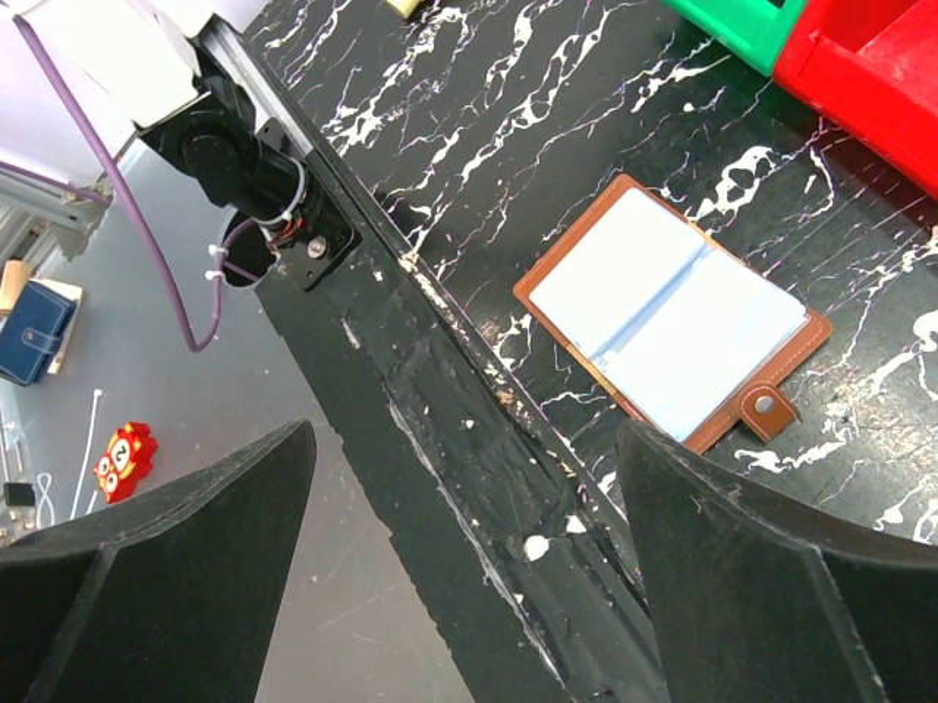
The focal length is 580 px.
> After a top-bottom mirror of this image, would the part of the brown card holder seen at (x=756, y=403) sit in the right or left half?
right
> To centre the green bin seen at (x=754, y=28) in a zoomed-in view, which direction should the view window pan, right or left?
right
